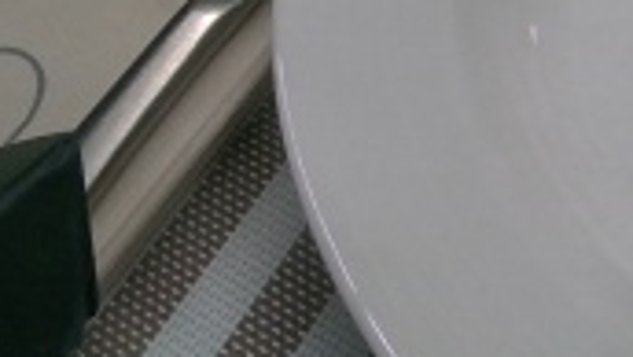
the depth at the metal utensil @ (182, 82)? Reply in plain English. Judging by eye, the metal utensil @ (182, 82) is 0.166 meters from the camera.
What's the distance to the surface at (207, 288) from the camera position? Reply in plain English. The z-distance from the camera to the surface at (207, 288) is 0.150 meters.
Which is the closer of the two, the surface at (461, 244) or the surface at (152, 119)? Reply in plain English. Depth-wise, of the surface at (461, 244) and the surface at (152, 119), the nearer is the surface at (461, 244).
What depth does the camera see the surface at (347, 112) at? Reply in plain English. The distance from the camera to the surface at (347, 112) is 0.125 meters.
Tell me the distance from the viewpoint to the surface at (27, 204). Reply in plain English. The surface at (27, 204) has a depth from the camera of 0.079 meters.
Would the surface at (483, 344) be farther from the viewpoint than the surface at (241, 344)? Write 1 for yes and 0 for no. 0
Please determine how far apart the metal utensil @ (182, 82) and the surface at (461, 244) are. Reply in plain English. Straight-line distance, the metal utensil @ (182, 82) to the surface at (461, 244): 0.075 meters.
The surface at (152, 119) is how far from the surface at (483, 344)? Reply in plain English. Taking depth into account, the surface at (483, 344) and the surface at (152, 119) are 0.084 meters apart.
